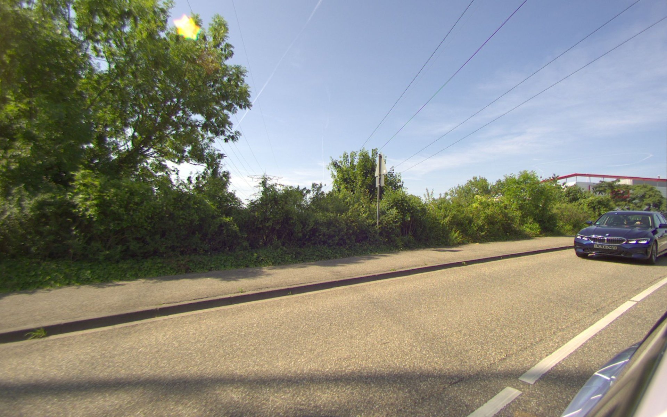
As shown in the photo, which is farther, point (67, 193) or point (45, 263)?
point (67, 193)

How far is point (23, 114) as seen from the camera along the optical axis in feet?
27.0

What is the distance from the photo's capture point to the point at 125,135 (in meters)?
11.0

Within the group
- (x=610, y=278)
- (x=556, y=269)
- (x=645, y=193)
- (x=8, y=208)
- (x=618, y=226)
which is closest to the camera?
(x=8, y=208)

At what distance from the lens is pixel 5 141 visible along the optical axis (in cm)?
824

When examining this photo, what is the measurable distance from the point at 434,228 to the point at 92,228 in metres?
10.7

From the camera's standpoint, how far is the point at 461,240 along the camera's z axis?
13.2m

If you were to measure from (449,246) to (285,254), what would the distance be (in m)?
6.80

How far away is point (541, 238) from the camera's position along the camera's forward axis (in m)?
16.8

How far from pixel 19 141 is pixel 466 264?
34.5 ft

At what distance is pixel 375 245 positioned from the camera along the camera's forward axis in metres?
10.7

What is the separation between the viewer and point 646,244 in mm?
9279

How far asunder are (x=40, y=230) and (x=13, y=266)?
2.21 ft

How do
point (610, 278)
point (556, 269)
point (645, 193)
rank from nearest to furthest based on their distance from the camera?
point (610, 278)
point (556, 269)
point (645, 193)

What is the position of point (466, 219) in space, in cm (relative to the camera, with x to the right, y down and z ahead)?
(589, 62, 1475)

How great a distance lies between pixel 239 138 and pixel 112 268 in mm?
7509

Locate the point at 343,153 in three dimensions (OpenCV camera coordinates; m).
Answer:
(1.02, -3.50, 24.57)

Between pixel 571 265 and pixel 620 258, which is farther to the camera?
pixel 620 258

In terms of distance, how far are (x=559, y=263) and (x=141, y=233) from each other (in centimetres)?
1025

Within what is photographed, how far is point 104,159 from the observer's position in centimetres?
1090

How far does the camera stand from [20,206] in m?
6.02

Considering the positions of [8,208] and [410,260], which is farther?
[410,260]

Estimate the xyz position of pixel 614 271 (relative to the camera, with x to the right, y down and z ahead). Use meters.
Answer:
(6.68, 1.51, 8.06)
